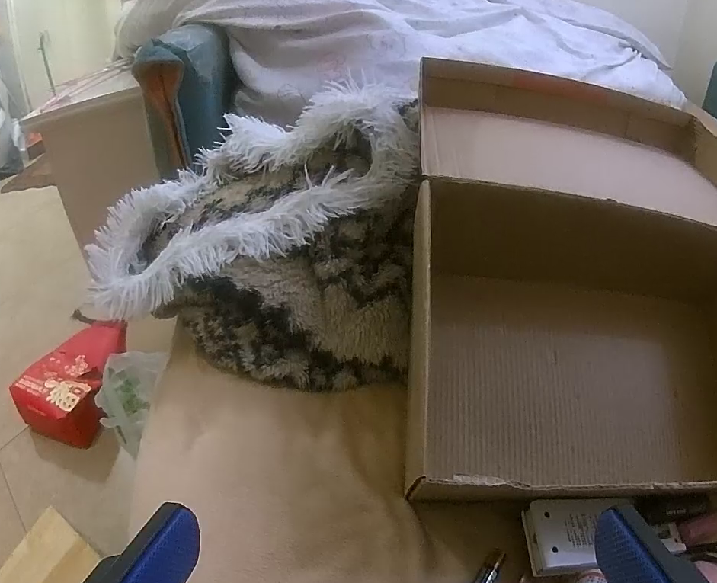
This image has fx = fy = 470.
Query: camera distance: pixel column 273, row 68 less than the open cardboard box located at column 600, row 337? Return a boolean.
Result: false
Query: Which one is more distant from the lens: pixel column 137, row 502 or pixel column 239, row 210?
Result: pixel column 239, row 210
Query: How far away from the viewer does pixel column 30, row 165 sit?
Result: approx. 2073 mm
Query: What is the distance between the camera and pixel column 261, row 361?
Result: approx. 334 mm
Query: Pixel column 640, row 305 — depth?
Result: approx. 347 mm
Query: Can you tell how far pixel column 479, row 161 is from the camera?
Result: approx. 301 mm
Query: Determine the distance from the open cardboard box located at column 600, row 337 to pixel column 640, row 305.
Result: approx. 58 mm
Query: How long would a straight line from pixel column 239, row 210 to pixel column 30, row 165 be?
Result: approx. 2519 mm
